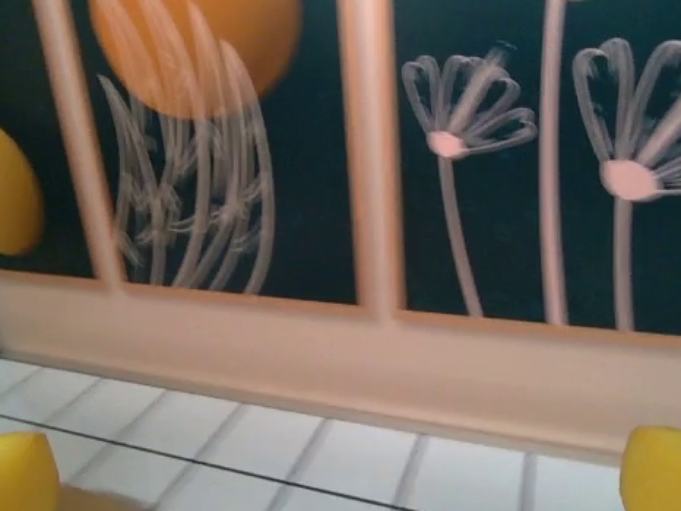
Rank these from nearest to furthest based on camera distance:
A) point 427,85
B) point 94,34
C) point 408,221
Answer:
1. point 427,85
2. point 408,221
3. point 94,34

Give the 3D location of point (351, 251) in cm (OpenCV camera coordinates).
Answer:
(1.1, -0.4, 57.3)

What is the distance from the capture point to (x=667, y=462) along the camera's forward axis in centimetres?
8.2

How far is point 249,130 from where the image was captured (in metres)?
0.567

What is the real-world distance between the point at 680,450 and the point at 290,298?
548 mm

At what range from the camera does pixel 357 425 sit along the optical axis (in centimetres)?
58.7

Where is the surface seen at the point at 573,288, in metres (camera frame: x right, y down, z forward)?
(0.203, 0.029, 0.509)

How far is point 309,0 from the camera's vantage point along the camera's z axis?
50.1cm

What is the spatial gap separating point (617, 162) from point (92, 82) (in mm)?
524

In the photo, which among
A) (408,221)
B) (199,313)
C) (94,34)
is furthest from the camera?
(199,313)

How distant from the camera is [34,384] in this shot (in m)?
0.704

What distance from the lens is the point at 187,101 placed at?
579 mm

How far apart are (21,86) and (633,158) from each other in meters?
0.641

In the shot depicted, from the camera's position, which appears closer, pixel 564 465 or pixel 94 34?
pixel 564 465

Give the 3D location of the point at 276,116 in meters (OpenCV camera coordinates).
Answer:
(-0.061, -0.134, 0.551)

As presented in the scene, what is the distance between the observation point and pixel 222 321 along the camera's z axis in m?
0.663

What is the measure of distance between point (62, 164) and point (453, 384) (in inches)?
20.06

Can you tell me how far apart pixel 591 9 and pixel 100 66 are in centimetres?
47.5

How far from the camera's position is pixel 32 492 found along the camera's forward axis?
0.285ft

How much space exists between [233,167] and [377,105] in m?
0.167

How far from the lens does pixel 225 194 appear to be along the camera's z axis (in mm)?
604

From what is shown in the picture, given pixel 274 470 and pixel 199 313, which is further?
pixel 199 313

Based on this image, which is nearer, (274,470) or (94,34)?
(274,470)
